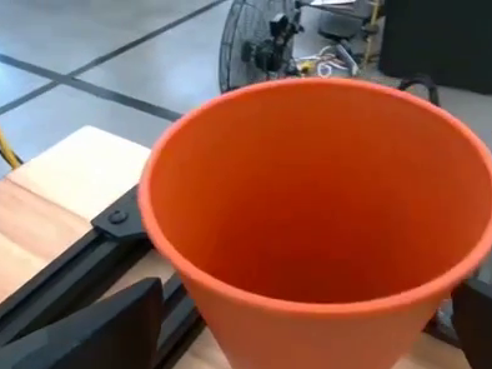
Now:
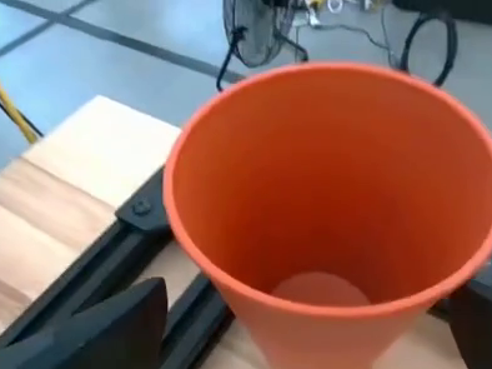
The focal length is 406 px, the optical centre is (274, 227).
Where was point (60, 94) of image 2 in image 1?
hidden
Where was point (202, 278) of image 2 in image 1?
[170, 281]
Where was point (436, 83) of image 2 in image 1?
hidden
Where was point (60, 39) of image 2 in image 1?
[63, 97]
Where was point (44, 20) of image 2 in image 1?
[49, 81]
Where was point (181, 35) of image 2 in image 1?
[179, 95]
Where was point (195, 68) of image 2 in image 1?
hidden
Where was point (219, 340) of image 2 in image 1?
[184, 346]
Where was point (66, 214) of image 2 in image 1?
[43, 228]
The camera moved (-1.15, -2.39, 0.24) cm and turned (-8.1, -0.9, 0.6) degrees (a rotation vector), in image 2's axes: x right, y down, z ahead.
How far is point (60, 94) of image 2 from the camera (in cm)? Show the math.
Same point in image 1: hidden, so can't triangulate
Depth by eye: about 170.9 cm
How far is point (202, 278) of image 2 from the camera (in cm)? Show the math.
Same point in image 1: (170, 281)
Lens distortion: small
Without the rotation = (170, 281) rotated by (8.1, 0.9, -0.6) degrees = (178, 224)
Disparity in y = 224 - 278 = -54 px
Pixels from centre = 224 - 227 = -3 px
Depth = (focal length * move down - pixels from centre * move ahead) / disparity = (406 * (-2.39) - (-3) * 0.24) / (-54) = (-970.34 - (-0.72)) / (-54) = -969.62 / (-54) = 18.0 cm
